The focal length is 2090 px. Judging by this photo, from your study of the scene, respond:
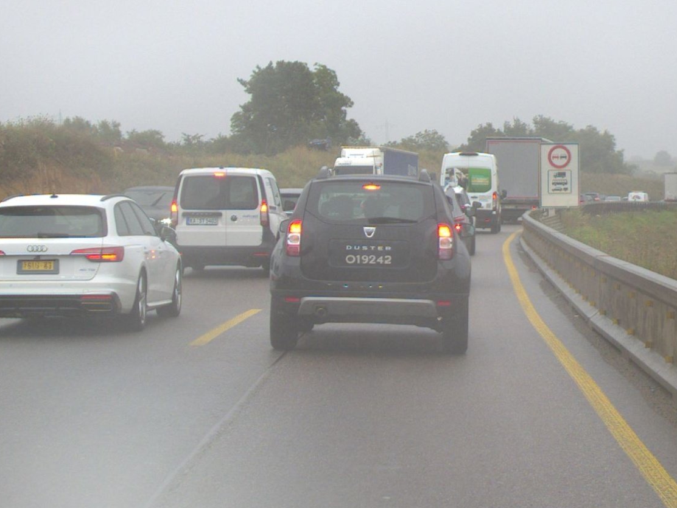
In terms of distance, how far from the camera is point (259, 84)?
1815 cm

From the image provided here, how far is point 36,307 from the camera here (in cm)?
2030

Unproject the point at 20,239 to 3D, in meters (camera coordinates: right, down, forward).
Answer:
(-3.09, -0.15, 20.38)

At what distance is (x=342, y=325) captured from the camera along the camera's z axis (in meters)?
18.2

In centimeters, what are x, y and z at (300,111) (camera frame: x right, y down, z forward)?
(-33, -123, 1808)

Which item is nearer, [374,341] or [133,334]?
[374,341]

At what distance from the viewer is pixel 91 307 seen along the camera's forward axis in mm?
20198

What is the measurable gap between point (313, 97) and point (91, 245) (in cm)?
330

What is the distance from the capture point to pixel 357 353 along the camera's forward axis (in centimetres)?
1815

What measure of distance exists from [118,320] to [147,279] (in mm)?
587

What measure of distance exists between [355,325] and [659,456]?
21.6ft

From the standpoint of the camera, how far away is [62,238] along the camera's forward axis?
66.8 ft

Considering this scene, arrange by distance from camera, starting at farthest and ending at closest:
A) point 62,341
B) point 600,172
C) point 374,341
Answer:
point 600,172 > point 62,341 > point 374,341

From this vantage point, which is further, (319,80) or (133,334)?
(133,334)

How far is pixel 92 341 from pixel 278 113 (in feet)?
11.6

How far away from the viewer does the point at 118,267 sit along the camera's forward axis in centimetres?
2035

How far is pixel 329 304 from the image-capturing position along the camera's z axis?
18.2m

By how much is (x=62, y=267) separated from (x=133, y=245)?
0.72 metres

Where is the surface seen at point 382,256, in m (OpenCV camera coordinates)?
(0.38, 0.02, 18.01)

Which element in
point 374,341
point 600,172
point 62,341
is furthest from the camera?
point 600,172

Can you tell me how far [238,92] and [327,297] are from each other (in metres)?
1.93

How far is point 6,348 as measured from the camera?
20272 mm

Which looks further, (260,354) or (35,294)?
(35,294)
